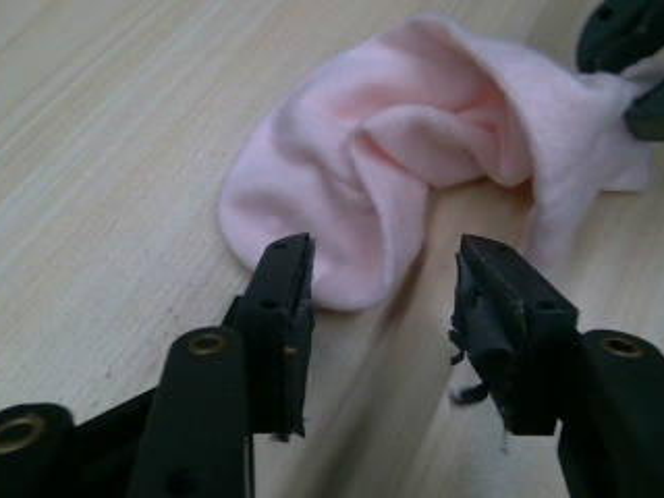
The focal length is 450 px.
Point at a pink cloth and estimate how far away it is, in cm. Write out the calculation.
Pixel: (438, 108)
Opposite edges: (220, 204), (627, 105)
Span in pixels = √((627 - 220)² + (204 - 105)²) = 419 px
Real span ≈ 10.4 cm
Distance from the camera = focal length · real span / span in pixels = 450 · 10.4 / 419 = 11.2 cm
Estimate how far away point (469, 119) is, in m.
0.118
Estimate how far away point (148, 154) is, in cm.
13.2
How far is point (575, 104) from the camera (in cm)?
10.2
